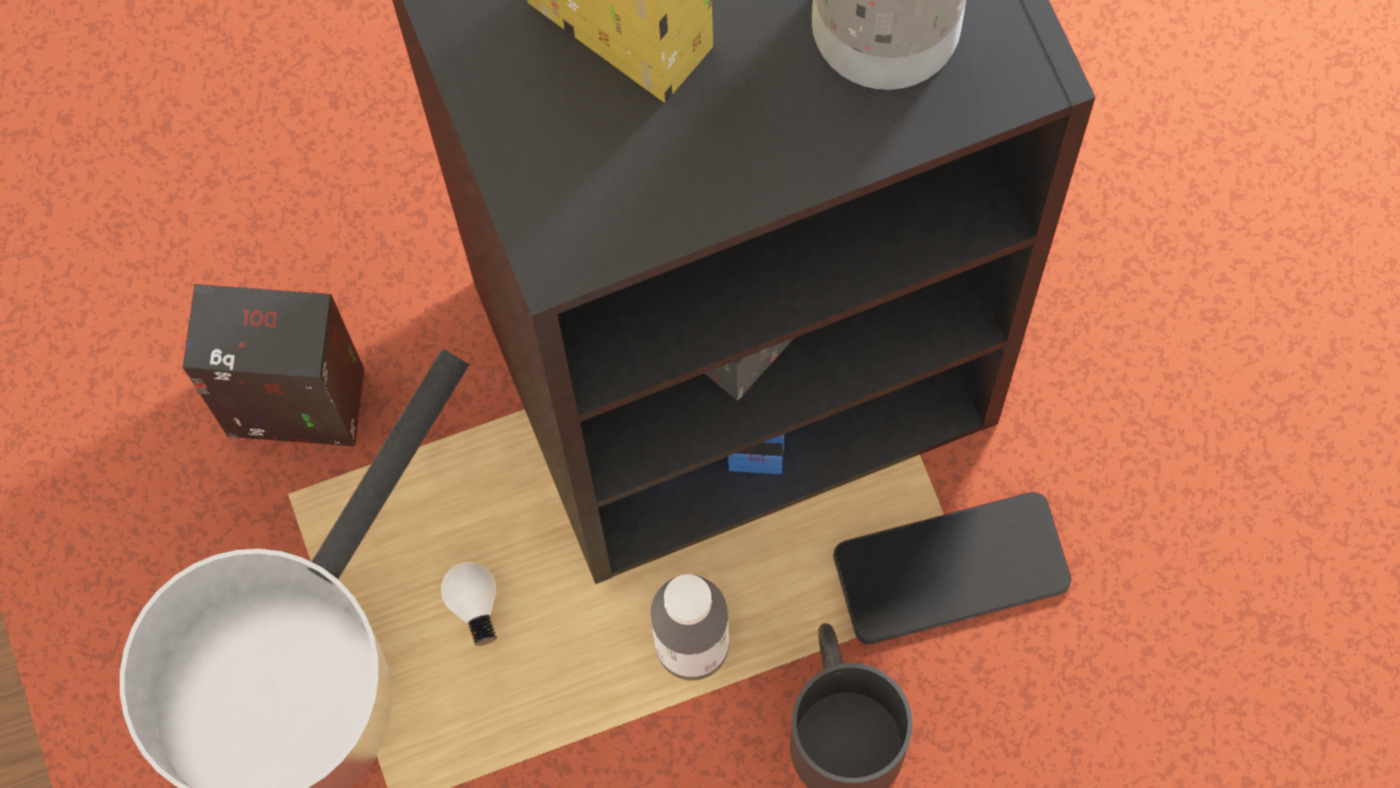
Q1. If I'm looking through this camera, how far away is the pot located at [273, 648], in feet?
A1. It's roughly 6.5 ft from the lens.

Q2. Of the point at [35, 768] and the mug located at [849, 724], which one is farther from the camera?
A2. The point at [35, 768], I'd say.

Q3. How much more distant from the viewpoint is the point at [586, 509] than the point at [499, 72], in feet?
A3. Approximately 1.1 ft.

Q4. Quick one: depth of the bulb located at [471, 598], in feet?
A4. 6.4 ft, roughly.

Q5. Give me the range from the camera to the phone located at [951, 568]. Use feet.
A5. Around 6.5 ft.

